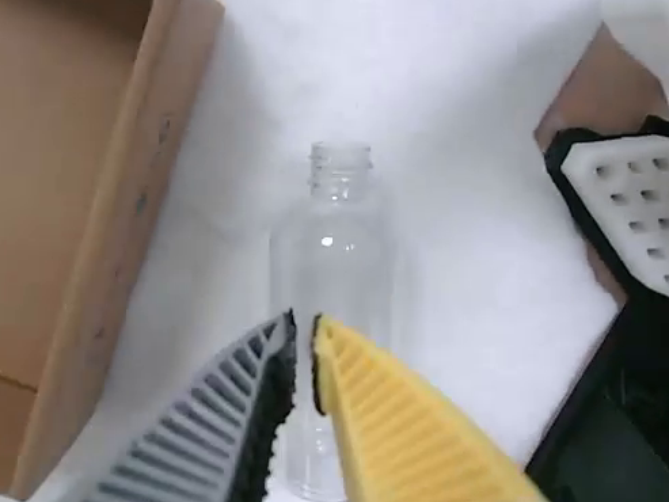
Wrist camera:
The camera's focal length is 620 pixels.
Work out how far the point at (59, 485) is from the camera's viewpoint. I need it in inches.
I'd say 10.1 inches.
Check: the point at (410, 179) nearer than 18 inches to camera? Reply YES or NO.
YES
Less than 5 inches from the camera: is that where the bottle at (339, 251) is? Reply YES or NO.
NO
